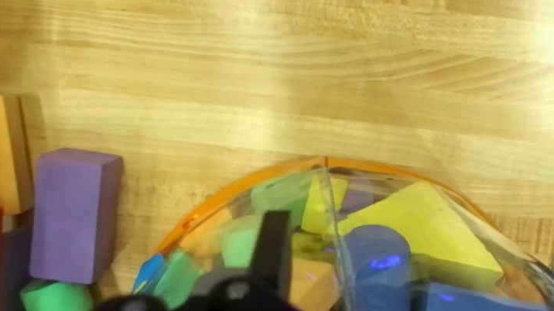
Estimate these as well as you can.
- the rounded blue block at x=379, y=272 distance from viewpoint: 29 centimeters
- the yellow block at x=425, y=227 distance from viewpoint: 32 centimeters
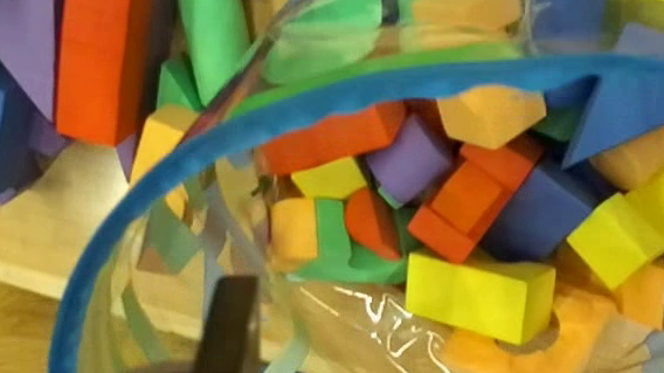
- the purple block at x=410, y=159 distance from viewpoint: 47 centimeters
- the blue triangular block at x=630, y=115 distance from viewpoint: 41 centimeters
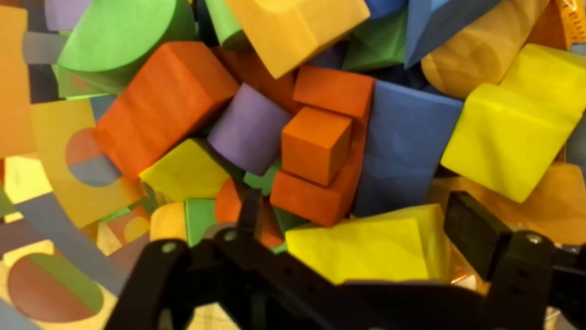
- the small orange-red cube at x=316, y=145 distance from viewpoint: 15 centimeters
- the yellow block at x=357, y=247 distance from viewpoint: 16 centimeters
